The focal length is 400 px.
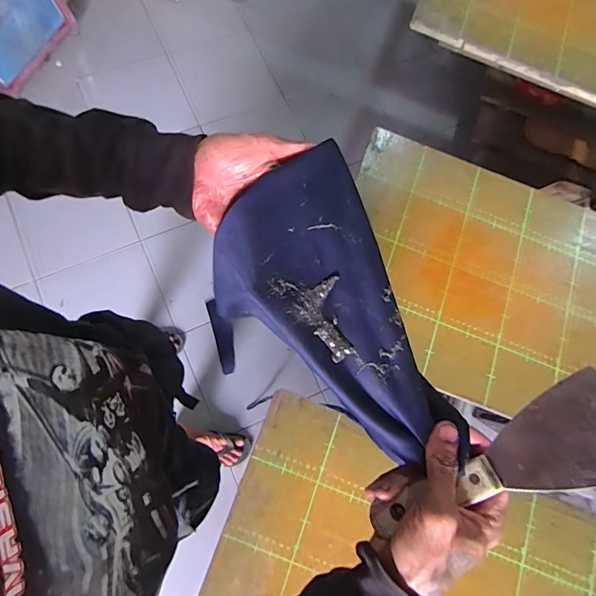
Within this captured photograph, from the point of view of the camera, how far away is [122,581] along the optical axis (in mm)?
330

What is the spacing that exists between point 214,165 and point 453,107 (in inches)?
67.27

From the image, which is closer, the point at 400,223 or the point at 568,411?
the point at 568,411

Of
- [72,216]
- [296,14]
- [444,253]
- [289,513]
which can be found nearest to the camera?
[289,513]

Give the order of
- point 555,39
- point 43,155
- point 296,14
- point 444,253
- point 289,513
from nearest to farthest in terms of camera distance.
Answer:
point 43,155 → point 289,513 → point 444,253 → point 555,39 → point 296,14

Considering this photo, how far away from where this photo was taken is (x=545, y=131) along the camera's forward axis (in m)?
1.563

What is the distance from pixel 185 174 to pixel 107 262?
4.131 feet

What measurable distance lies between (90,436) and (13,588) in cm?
15.0

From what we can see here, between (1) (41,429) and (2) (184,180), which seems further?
(2) (184,180)

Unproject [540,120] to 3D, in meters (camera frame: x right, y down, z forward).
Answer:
(0.929, -0.689, 1.549)

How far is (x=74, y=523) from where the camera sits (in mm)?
292

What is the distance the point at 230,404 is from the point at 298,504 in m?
0.914

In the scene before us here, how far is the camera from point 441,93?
5.585 ft

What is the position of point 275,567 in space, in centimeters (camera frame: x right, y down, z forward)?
(-3.0, 34.7, 54.0)

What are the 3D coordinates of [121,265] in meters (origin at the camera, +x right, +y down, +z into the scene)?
(-0.650, -0.121, 1.464)

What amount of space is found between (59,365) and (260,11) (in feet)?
6.568

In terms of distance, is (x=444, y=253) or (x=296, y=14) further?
(x=296, y=14)

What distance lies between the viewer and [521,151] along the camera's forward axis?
1.633 meters

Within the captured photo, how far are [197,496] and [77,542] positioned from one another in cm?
46.1

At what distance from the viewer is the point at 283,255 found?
1.102ft

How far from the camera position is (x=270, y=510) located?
558 millimetres

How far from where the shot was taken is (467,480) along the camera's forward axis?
307mm

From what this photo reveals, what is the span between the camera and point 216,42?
69.34 inches
